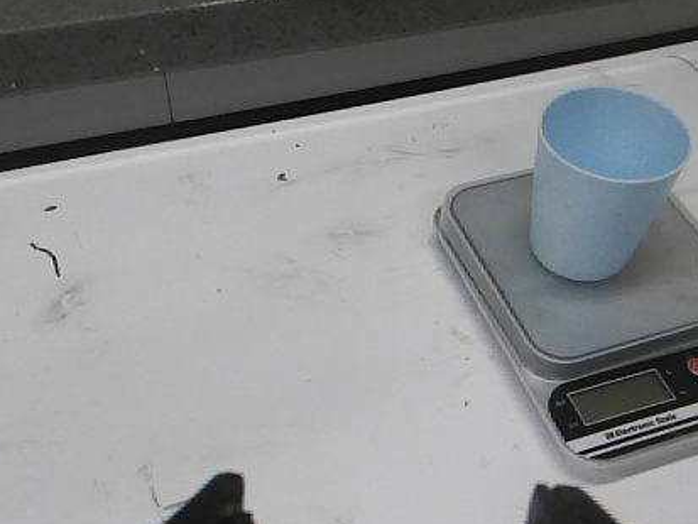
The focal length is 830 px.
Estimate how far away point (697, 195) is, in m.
0.576
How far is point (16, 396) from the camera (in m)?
0.437
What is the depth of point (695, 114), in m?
0.638
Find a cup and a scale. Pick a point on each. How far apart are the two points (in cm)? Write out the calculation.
Cup: at (614, 147), depth ~ 44.7 cm
Scale: at (648, 367), depth ~ 44.6 cm
Offset across the image ~ 11.9 cm
Depth offset = 44.7 - 44.6 = 0.1 cm
Total distance = sqrt(offset across the image**2 + depth offset**2) = sqrt(11.9**2 + 0.1**2) = 11.9 cm
